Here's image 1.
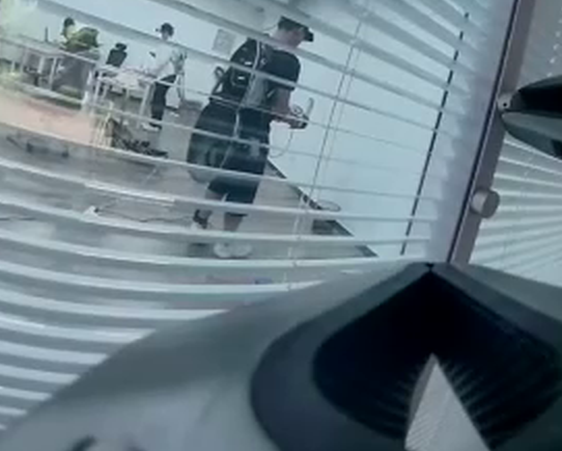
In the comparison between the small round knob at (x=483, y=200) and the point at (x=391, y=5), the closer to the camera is the point at (x=391, y=5).
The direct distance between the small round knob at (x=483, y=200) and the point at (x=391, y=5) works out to 21.8 cm.
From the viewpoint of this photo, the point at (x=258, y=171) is 23.4 cm away.
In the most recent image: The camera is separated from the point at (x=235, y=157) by 22.5 cm.
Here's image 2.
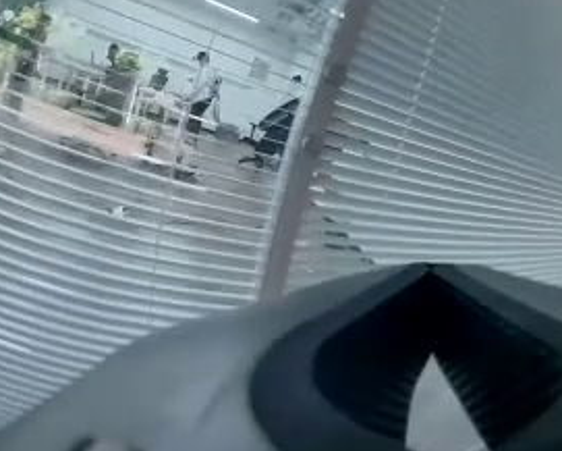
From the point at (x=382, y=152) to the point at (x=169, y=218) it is 35.0 cm.
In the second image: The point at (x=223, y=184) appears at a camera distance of 48.7 cm.
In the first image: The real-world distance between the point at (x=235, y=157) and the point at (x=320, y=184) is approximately 6.9 cm.
